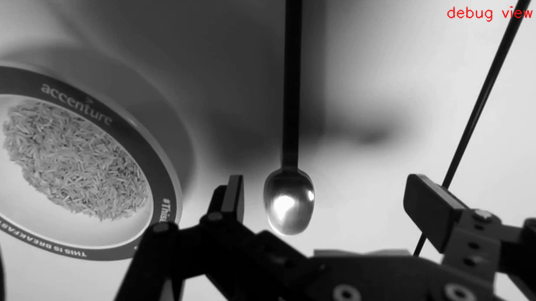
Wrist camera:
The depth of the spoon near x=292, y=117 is 21.0 cm.
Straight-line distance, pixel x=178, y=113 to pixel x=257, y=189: 9.0 cm.
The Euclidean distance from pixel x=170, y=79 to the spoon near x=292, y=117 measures 8.7 cm.
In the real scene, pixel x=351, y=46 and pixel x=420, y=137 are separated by 8.6 cm, point to point.
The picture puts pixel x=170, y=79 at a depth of 20.1 cm.
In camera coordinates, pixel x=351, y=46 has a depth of 18.2 cm.
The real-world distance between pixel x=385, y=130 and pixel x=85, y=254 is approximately 25.5 cm.
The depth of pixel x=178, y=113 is 21.5 cm.
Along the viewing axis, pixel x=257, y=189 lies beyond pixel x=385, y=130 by 3.9 cm.
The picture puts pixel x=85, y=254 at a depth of 24.0 cm.
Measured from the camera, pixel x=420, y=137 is 21.4 cm away.
